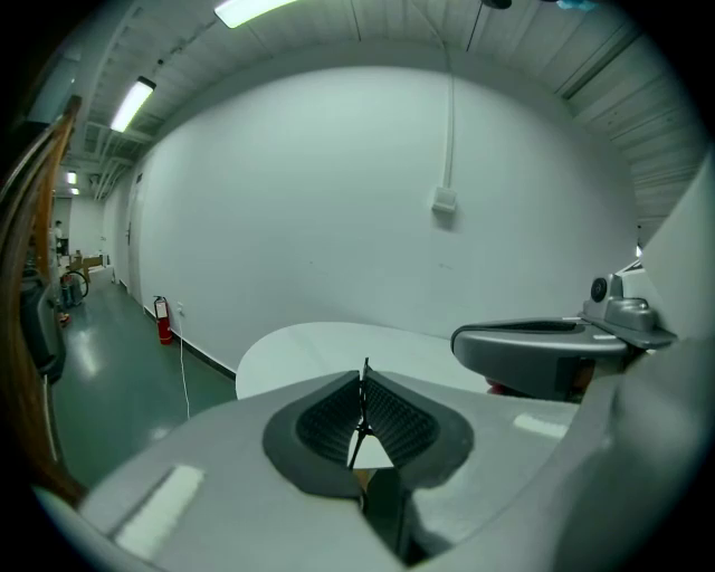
[INFO] distance the point at [222, 265] to the white wall @ [334, 201] (cm): 76.7
[INFO] estimated depth of the white wall @ [334, 201] (cm): 67.5
[INFO] distance from the point at [484, 162] to the point at [269, 165] (cm): 101.8
